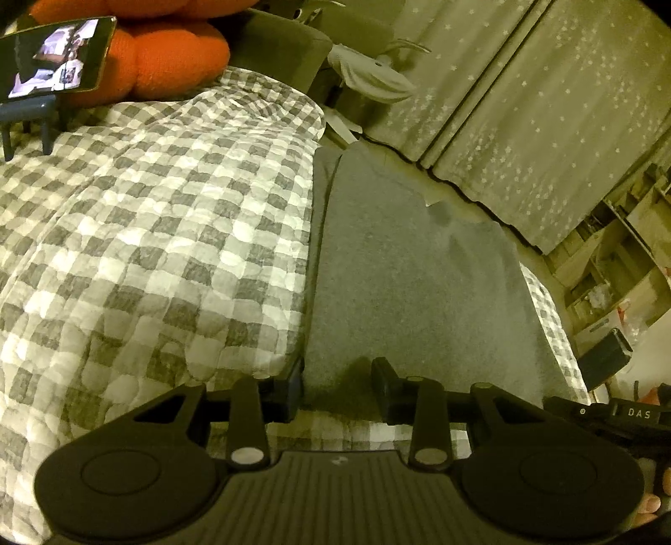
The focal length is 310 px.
Need depth of the point at x=568, y=409 from the camera. No need to be exact. Don't use digits.
eight inches
Which is farther from the spot the photo was taken from, the point at x=583, y=289 or the point at x=233, y=48?
the point at x=583, y=289
What's the spatial distance between the point at x=233, y=48 and the point at x=267, y=197? No need to be exact. Don't use digits.
sixteen inches
How far does the camera sit from the point at x=164, y=307? No need to be exact. Don't use digits.
six inches
Is the point at x=465, y=417 or is the point at x=267, y=197 the farther one from the camera?
the point at x=267, y=197
So how far away from us is the point at x=458, y=85 in this picture? No need to be exact. Don't use digits.
fifty-three inches
What's the spatial distance between the point at x=164, y=307 and the point at x=583, y=289? No need to be exact. Don't use digits.
ninety-five inches
I'd like to know the distance between the point at x=568, y=409 and the point at x=465, y=417. No need to be exact. Don't use digits.
eight inches
